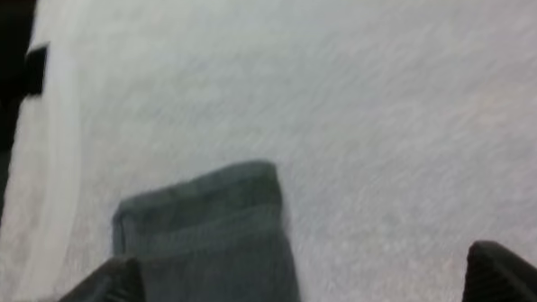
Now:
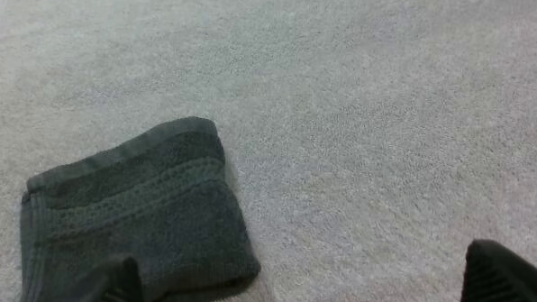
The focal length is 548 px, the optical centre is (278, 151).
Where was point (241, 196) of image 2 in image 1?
[293, 237]
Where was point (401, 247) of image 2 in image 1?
out of view
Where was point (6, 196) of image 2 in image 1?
[98, 209]
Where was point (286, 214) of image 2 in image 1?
[329, 260]
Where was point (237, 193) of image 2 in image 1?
[290, 234]
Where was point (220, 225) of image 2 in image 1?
[276, 274]
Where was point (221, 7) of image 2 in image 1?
[288, 30]
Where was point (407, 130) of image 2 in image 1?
[443, 193]
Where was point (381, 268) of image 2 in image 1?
out of view
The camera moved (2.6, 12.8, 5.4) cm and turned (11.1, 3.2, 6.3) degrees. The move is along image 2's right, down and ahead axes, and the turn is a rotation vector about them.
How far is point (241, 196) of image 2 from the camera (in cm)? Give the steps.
Match in image 1: (293, 237)
Lens distortion: small
Without the rotation = (293, 237) rotated by (-11.1, -3.2, -6.3) degrees = (278, 350)
Parallax in y = 350 - 196 = 154 px
Pixels from centre = 350 - 151 = 199 px
Depth = (focal length * move down - pixels from centre * move ahead) / parallax = (548 * 12.8 - 199 * 5.4) / 154 = (7014.4 - 1074.6) / 154 = 5939.8 / 154 = 38.6 cm
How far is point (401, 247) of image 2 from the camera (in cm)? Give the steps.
Match in image 1: out of view, so can't triangulate
Depth by eye: about 34.6 cm
